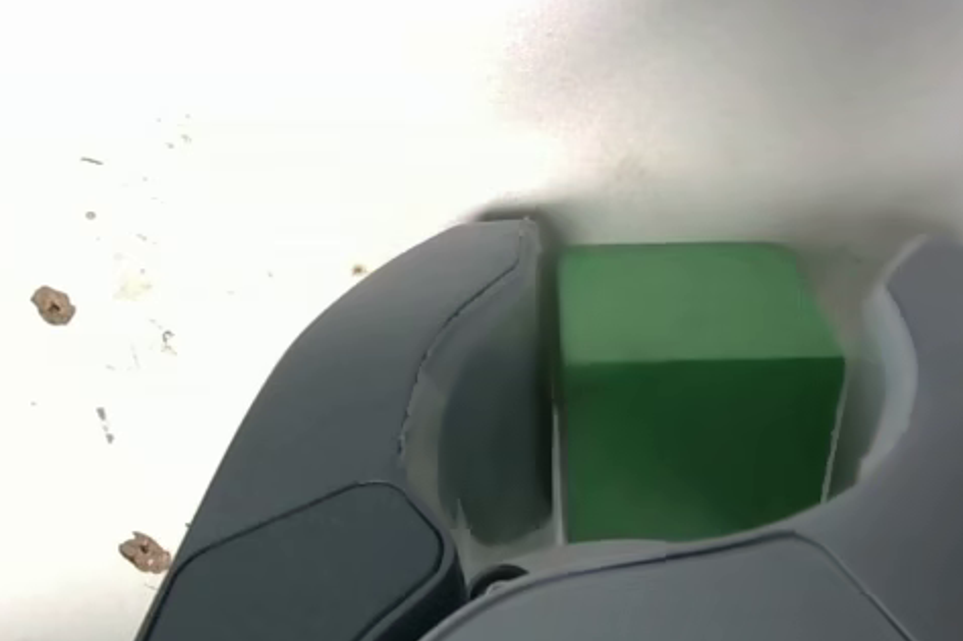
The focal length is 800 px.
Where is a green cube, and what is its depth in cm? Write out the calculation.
Pixel: (701, 351)
Endpoints: (563, 395), (842, 388)
Apparent size = √((842 - 563)² + (395 - 388)²) = 279 px
Actual size ≈ 3.9 cm
Distance = focal length · actual size / apparent size = 800 · 3.9 / 279 = 11.2 cm
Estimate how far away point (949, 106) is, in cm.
13.3
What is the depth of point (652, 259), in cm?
13.9
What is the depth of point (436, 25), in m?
0.13
